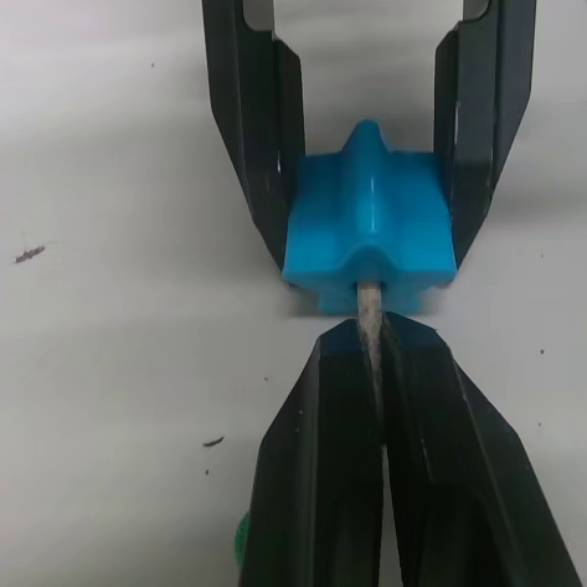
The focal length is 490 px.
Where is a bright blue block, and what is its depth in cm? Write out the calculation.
Location: (370, 214)
Opposite edges: (289, 216), (448, 218)
Apparent span = sqrt((448 - 289)^2 + (218 - 216)^2) = 159 px
Real span ≈ 3.2 cm
Depth = focal length * real span / apparent span = 490 * 3.2 / 159 = 9.9 cm
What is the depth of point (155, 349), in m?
0.113
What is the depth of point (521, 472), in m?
0.063
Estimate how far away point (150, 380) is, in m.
0.110
